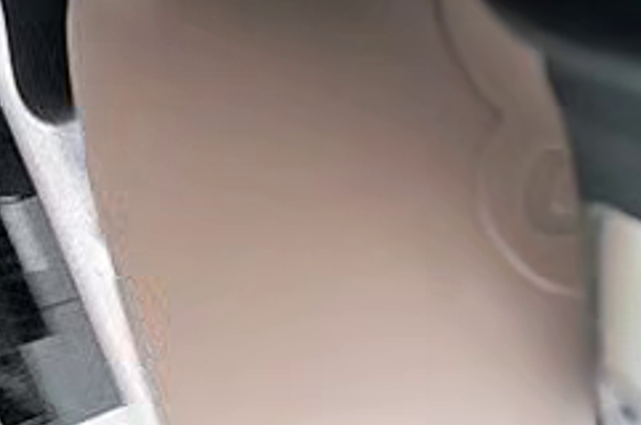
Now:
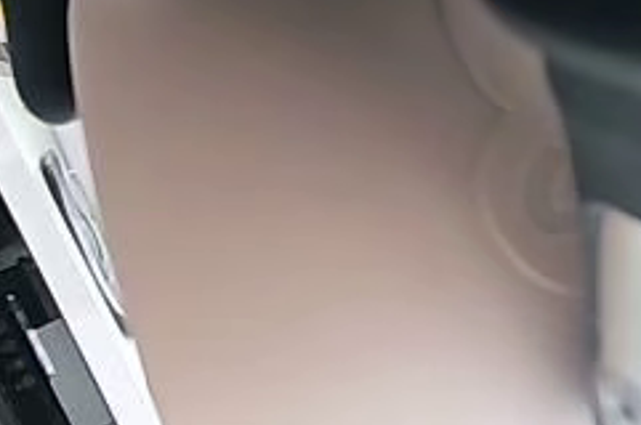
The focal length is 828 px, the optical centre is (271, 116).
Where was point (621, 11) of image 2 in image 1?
on the gripper
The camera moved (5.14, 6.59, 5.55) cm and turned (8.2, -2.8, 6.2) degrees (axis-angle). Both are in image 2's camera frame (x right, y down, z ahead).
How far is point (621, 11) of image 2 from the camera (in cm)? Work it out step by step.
In image 1: it moves with the camera, so can't triangulate
Estimated depth ≈ 6.5 cm
